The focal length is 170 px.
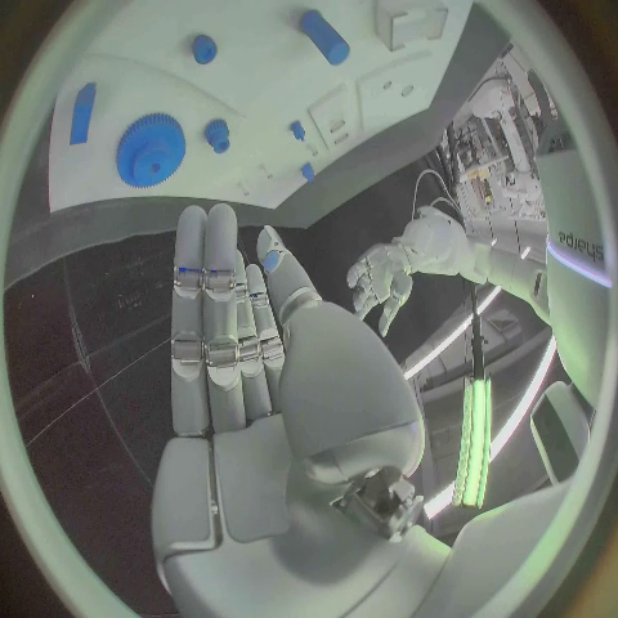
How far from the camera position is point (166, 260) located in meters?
0.596

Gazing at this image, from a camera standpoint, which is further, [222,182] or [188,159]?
[222,182]

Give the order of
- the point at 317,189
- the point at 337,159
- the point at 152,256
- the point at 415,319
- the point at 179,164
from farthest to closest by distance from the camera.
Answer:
the point at 415,319
the point at 152,256
the point at 317,189
the point at 337,159
the point at 179,164

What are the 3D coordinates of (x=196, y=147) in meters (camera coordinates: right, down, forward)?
(-0.105, -0.127, 0.124)

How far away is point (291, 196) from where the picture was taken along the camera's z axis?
1.266ft

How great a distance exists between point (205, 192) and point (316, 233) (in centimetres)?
87.7

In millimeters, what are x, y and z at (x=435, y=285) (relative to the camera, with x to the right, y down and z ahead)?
(1078, -150, 1173)

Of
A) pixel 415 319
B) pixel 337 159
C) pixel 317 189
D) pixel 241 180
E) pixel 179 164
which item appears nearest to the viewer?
pixel 179 164

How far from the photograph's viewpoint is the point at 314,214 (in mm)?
677

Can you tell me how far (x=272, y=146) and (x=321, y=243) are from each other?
870mm

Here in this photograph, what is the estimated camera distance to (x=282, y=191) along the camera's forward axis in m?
0.336

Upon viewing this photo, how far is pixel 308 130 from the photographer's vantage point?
0.191 meters

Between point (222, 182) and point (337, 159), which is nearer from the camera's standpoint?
point (222, 182)

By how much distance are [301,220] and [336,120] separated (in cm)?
49.8

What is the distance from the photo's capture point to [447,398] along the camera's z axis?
87.66 inches

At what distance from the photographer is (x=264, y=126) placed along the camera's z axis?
152 mm

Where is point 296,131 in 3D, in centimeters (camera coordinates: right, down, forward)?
(-0.8, -17.3, 17.2)

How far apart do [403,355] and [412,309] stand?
32.2 cm

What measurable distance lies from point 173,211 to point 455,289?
1822mm

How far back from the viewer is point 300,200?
17.59 inches

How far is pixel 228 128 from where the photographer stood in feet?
0.418

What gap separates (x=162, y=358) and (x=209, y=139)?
2.276 ft

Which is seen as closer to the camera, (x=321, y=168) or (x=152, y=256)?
(x=321, y=168)
